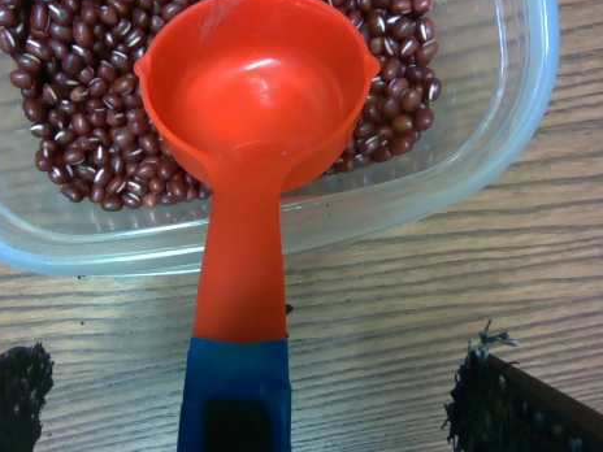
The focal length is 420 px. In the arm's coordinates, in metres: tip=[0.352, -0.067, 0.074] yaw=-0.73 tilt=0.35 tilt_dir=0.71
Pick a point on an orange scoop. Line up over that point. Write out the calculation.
Orange scoop: pixel (257, 66)
Going straight down, the gripper lands at: (255, 370)
Error right in the picture ~ 0.001 m
Error up in the picture ~ 0.078 m
Picture right, in the arm's axes = (cos(yaw), sin(yaw)) = (cos(-0.73), sin(-0.73)) = (0.745, -0.667)
Picture up, in the arm's axes = (-sin(yaw), cos(yaw)) = (0.667, 0.745)
Move = error right * picture right + error up * picture up = 0.001 * (0.745, -0.667) + 0.078 * (0.667, 0.745) = (0.053, 0.057) m
Target = tip + move = (0.352, -0.067) + (0.053, 0.057) = (0.405, -0.010) m
Distance to move = sqrt(0.053**2 + 0.057**2) = 0.078 m
Lined up to begin with (within 0.02 m)? 0.078 >= 0.02, so no
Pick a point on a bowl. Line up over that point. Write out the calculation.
Bowl: pixel (7, 224)
Going straight down, the gripper lands at: (255, 370)
Error right in the picture ~ -0.061 m
Error up in the picture ~ 0.032 m
Picture right, in the arm's axes = (cos(yaw), sin(yaw)) = (cos(-0.73), sin(-0.73)) = (0.745, -0.667)
Picture up, in the arm's axes = (-sin(yaw), cos(yaw)) = (0.667, 0.745)
Move = error right * picture right + error up * picture up = -0.061 * (0.745, -0.667) + 0.032 * (0.667, 0.745) = (-0.024, 0.065) m
Target = tip + move = (0.352, -0.067) + (-0.024, 0.065) = (0.328, -0.002) m
Distance to move = sqrt((-0.024)**2 + 0.065**2) = 0.069 m
Lined up to begin with (within 0.02 m)? 0.069 >= 0.02, so no
